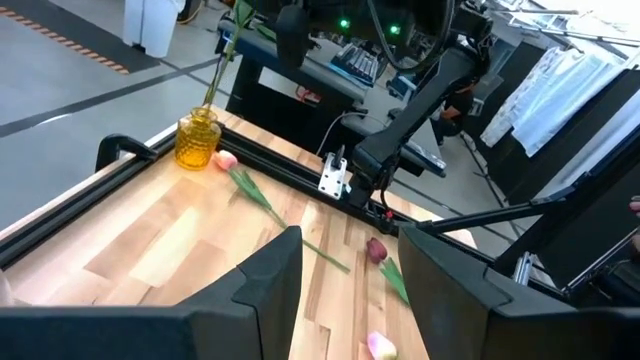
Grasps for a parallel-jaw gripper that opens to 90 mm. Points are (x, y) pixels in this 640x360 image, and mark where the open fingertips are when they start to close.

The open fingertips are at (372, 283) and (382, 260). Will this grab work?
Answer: No

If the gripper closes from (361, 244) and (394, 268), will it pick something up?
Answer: Yes

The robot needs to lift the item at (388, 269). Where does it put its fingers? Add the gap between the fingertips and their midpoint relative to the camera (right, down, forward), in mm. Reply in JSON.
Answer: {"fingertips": [[356, 247], [398, 270]], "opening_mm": 89, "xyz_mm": [101, 141, 598]}

